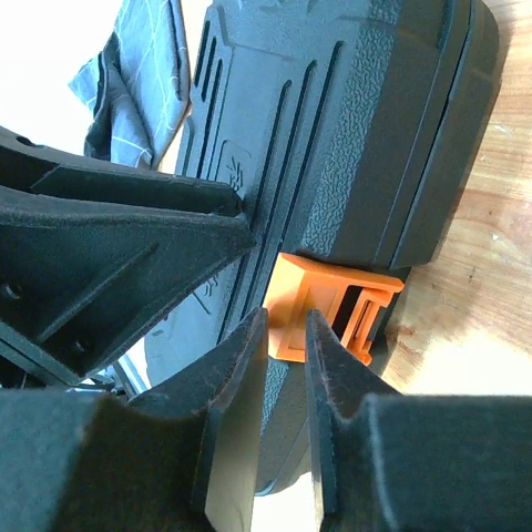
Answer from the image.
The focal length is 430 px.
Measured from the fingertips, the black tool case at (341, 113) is 2.8 in away.
